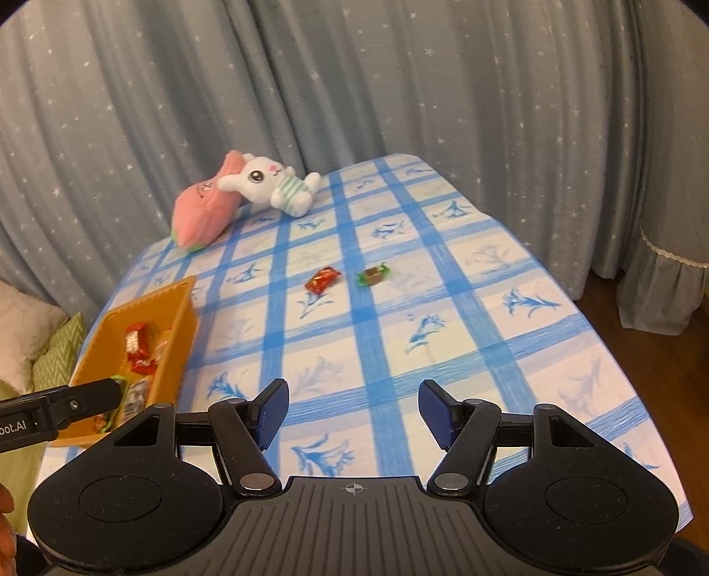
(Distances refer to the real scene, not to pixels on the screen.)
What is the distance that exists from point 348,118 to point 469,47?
0.407 m

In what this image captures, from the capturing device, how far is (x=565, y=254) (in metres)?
1.090

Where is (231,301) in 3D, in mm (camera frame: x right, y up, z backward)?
(-192, 9, -494)

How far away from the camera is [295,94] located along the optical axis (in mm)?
704

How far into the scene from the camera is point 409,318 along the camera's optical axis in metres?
0.366

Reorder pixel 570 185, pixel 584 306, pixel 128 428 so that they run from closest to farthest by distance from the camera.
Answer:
pixel 128 428
pixel 570 185
pixel 584 306

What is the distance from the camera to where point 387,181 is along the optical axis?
0.665m

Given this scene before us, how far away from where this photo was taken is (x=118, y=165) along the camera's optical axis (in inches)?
28.10

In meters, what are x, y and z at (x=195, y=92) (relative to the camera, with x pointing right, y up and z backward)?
(-0.439, 0.593, -0.701)

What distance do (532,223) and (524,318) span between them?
3.163 feet

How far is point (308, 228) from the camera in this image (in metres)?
0.595

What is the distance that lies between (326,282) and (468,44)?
78.7 cm

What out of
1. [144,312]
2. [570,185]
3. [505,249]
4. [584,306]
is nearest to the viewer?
[505,249]

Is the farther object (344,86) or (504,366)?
(344,86)

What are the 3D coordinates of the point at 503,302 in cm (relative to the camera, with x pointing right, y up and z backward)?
(16.4, 0.4, -34.0)

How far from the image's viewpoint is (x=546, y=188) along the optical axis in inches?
38.03

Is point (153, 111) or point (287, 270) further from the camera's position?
point (153, 111)

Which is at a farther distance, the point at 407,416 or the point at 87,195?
the point at 87,195

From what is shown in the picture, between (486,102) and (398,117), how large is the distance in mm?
277

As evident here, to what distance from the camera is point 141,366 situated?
405 millimetres

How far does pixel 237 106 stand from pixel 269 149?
14.7cm

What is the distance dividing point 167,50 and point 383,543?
103.4cm

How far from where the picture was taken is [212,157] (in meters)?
0.834
